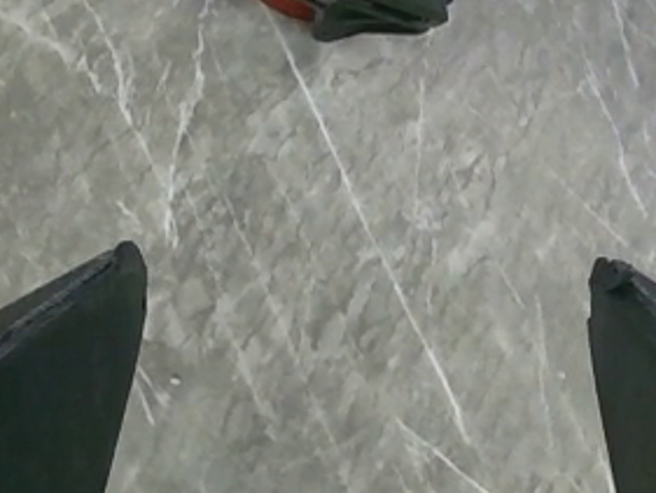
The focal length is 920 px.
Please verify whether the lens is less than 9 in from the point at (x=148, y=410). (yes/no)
No.
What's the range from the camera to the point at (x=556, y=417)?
22.1 in.
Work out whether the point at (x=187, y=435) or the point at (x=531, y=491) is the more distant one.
The point at (x=531, y=491).
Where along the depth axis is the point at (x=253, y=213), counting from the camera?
19.8 in.
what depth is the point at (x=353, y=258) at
20.6 in.
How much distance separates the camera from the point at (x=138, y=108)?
19.2 in.
